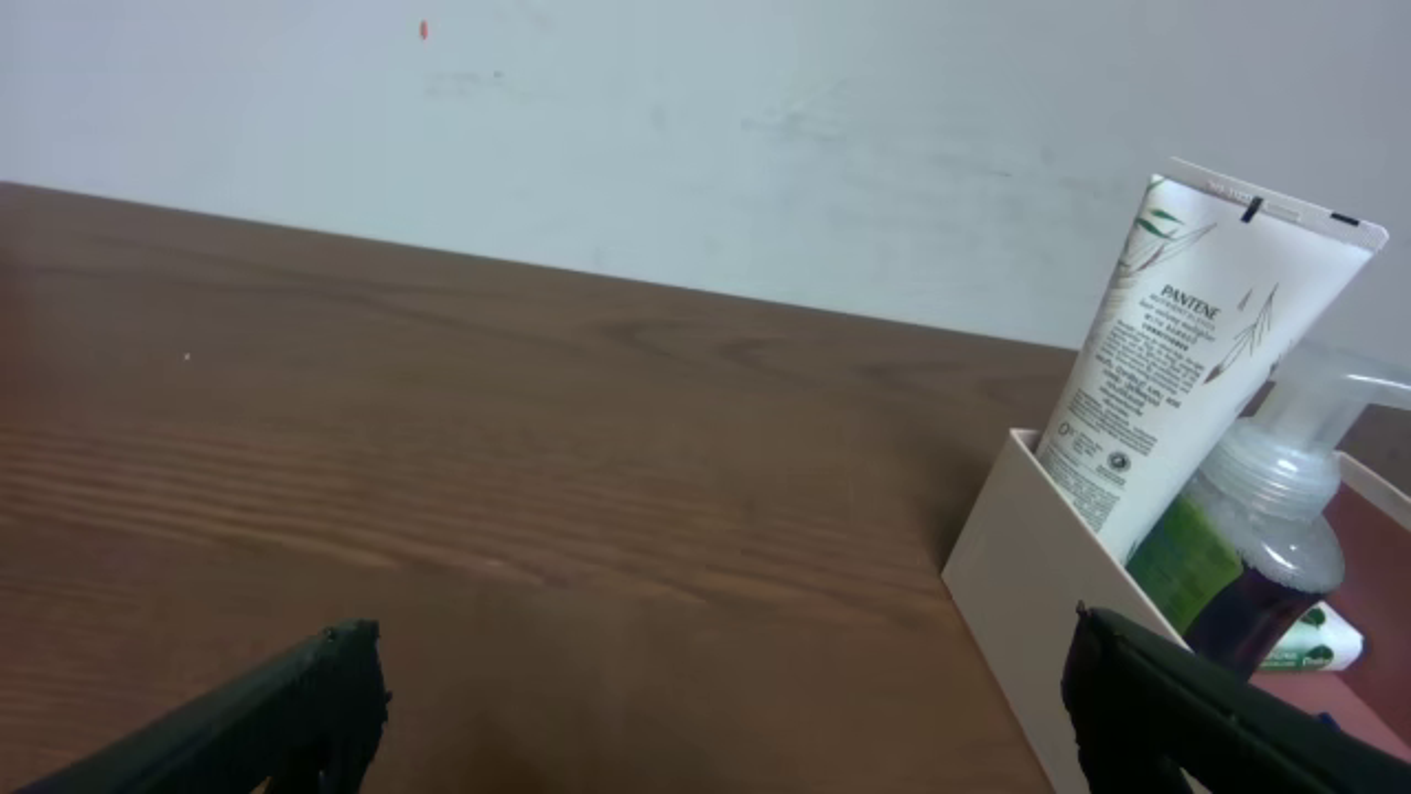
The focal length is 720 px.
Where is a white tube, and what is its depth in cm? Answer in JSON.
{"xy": [1242, 256], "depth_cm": 23.7}
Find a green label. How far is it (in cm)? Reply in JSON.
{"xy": [1182, 565], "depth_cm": 27.7}
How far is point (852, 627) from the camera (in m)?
0.323
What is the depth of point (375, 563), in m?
0.307
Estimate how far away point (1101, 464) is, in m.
0.273
